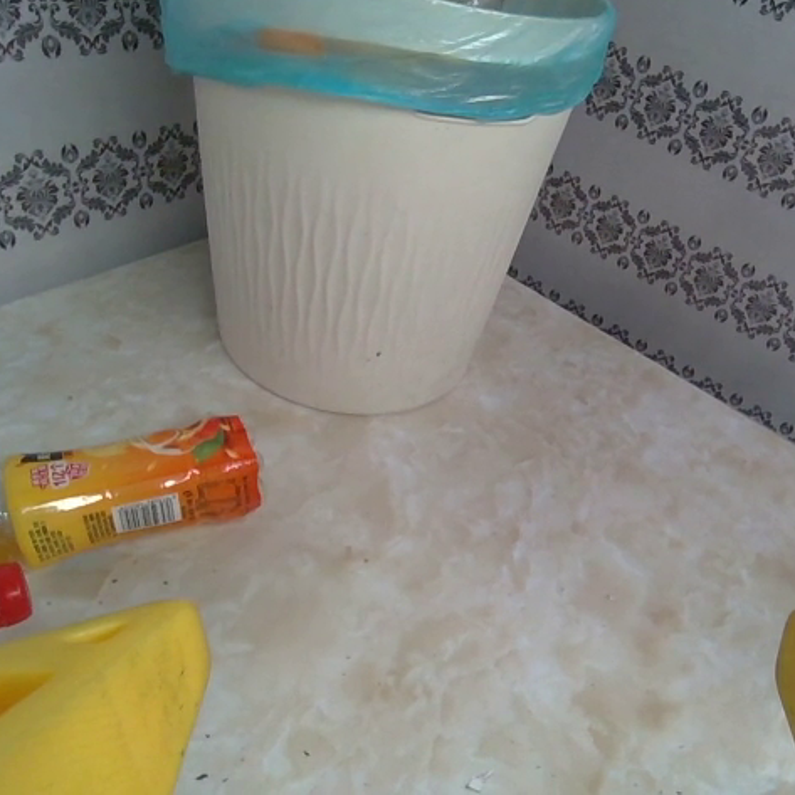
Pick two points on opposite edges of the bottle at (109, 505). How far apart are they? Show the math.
Physical size ≈ 5.3 cm
Edge pixels: (98, 446), (116, 540)
Size in the image = √((116 − 98)² + (540 − 446)²) = 96 px
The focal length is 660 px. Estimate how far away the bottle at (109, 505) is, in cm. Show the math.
Depth = focal length × physical size ÷ size in the image = 660 × 5.3 ÷ 96 = 36.4 cm
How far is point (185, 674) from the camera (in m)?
0.09
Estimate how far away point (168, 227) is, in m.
0.62
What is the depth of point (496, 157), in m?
0.39
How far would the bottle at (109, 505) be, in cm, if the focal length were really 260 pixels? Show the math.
Depth = focal length × physical size ÷ size in the image = 260 × 5.3 ÷ 96 = 14.4 cm
